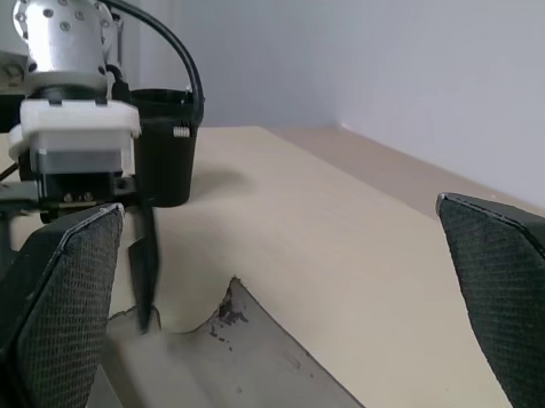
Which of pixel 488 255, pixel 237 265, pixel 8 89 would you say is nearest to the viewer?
pixel 488 255

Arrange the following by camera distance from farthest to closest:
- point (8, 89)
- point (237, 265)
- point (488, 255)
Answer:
point (237, 265) > point (8, 89) > point (488, 255)

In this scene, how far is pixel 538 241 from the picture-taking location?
0.074m

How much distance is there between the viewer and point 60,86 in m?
0.235

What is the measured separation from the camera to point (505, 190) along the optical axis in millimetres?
692

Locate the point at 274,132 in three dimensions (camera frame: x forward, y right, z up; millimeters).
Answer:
(845, 2, 135)

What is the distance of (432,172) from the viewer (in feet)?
2.433

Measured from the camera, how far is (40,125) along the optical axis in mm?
198

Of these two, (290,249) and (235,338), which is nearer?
(235,338)

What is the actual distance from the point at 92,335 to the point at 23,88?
0.224 meters

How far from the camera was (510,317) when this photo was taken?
79mm

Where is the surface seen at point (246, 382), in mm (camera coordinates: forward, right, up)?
(270, -16, -106)

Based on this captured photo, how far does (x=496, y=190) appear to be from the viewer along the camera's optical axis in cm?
69.6

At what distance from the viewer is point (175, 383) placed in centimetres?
26.4

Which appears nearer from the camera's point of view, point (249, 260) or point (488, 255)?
point (488, 255)

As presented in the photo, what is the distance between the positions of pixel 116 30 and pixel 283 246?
249 mm

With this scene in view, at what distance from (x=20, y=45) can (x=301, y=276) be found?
10.62 inches

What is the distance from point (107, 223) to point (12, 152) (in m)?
0.175

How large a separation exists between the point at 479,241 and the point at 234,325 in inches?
9.32

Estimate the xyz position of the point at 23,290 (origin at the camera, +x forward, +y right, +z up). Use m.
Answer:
(0.061, -0.035, -0.012)

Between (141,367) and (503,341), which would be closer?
(503,341)

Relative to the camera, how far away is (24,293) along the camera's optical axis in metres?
0.060

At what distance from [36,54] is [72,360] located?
0.700ft
